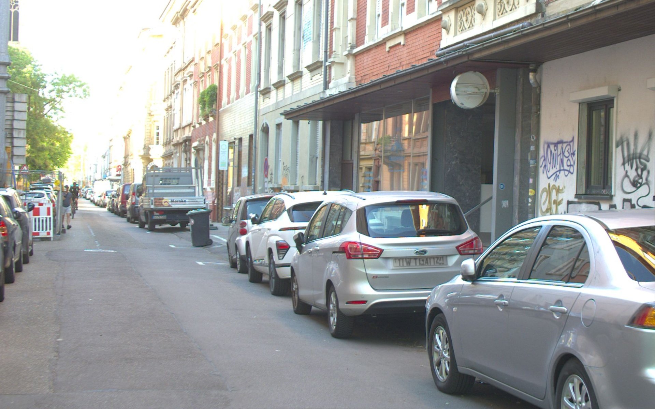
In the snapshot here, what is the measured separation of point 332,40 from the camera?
32703 mm

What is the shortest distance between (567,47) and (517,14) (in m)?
3.59

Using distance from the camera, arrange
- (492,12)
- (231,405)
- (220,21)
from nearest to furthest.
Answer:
(231,405)
(492,12)
(220,21)

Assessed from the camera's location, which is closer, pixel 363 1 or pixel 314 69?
pixel 363 1

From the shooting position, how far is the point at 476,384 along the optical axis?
903 cm

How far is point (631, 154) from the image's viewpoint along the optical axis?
14.7 m

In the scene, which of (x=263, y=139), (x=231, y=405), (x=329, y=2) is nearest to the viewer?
(x=231, y=405)

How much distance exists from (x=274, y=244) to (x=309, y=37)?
19.2m

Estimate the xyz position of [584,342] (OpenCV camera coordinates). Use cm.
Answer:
(150, 82, 678)

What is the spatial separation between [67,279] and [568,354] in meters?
13.9

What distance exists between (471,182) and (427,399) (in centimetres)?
1236

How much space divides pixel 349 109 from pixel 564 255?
19.8m

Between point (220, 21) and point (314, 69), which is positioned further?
point (220, 21)

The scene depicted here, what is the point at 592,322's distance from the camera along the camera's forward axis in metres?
6.57

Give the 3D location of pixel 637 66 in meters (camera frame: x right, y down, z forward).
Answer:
(3.90, -1.67, 14.63)

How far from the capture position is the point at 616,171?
15.4 meters

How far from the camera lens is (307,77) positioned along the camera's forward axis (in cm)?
3594

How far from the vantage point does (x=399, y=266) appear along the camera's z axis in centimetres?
1225

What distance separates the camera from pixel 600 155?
15876mm

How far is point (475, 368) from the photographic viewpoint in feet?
29.0

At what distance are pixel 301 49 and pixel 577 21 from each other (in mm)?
22074

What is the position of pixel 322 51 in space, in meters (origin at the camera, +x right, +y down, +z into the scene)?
(-0.08, -4.32, 34.04)

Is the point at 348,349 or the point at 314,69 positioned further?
the point at 314,69
